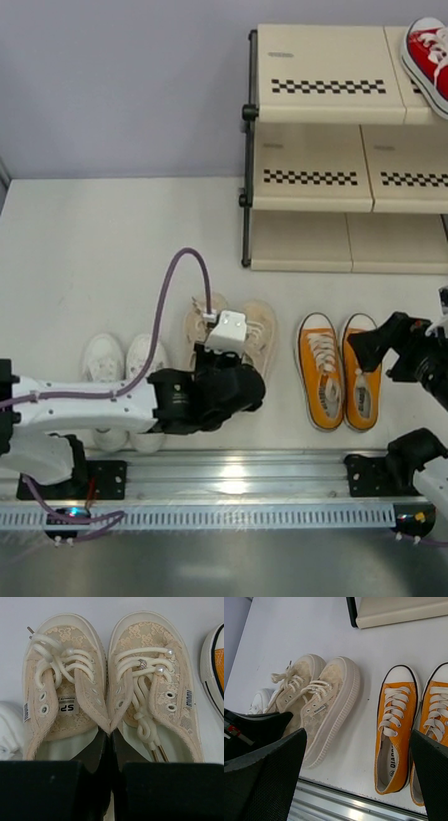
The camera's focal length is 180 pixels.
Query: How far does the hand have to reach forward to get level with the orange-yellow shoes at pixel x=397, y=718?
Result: 10.8 cm.
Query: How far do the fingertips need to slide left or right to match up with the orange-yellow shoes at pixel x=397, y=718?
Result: Right by 6.6 cm.
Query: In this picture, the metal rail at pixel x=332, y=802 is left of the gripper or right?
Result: Left.
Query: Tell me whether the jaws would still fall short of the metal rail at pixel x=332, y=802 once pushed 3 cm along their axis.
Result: No.
